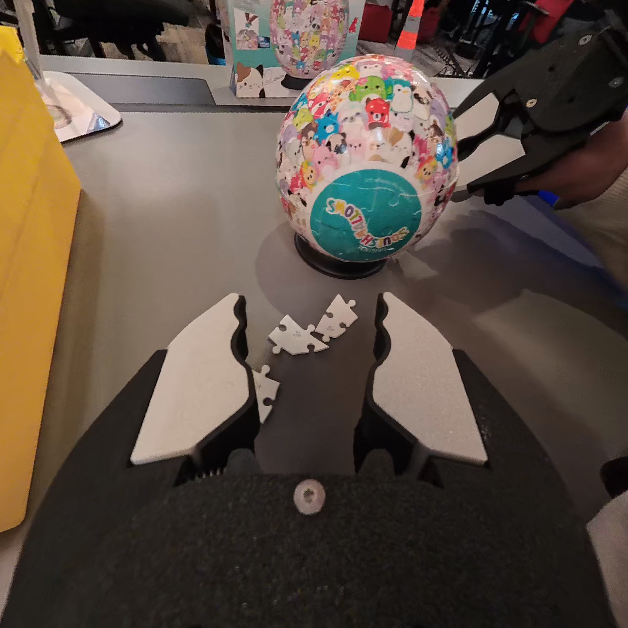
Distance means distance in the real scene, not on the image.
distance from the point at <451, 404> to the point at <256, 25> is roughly twenty inches
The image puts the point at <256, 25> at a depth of fourteen inches.
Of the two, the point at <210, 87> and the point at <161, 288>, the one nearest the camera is the point at <161, 288>.
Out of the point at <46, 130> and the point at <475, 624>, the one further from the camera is the point at <46, 130>.
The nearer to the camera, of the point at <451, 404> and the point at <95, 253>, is the point at <451, 404>.
